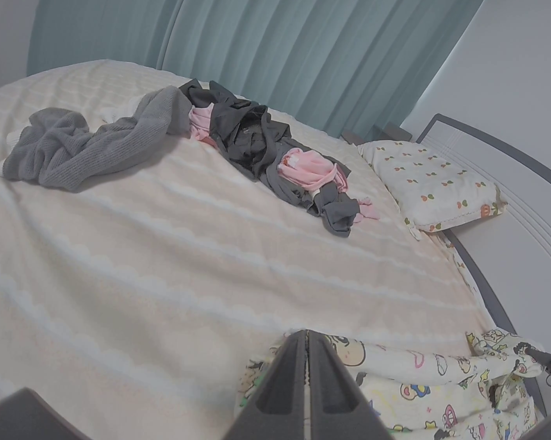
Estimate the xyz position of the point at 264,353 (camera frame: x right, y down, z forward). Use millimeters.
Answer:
(-13, 117, 159)

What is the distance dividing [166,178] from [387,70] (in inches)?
59.99

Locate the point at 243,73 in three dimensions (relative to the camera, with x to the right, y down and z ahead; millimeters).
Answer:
(-222, -916, 1117)

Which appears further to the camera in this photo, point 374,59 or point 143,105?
point 374,59

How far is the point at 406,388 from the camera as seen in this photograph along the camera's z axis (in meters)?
0.148

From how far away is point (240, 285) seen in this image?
0.676ft

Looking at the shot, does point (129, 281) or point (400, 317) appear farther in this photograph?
point (400, 317)

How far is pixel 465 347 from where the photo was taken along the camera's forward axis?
8.92 inches

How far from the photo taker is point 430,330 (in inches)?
9.14

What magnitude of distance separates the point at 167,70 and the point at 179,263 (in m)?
1.486

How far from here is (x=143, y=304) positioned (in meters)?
0.157

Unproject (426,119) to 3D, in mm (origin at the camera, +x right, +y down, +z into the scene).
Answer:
(926, -653, 985)

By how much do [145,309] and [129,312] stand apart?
0.55 inches

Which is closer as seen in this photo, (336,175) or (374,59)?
(336,175)

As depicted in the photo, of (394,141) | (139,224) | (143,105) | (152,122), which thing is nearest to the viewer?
(139,224)

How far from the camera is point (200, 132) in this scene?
1.349 feet

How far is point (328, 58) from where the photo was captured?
40.65 inches

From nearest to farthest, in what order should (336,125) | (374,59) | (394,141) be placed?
(394,141)
(374,59)
(336,125)

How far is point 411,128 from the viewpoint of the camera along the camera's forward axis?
3.671 ft

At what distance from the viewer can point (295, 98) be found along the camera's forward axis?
1212 millimetres

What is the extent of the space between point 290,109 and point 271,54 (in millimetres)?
373

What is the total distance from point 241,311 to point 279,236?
0.128 meters

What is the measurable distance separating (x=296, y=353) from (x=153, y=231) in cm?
21.1
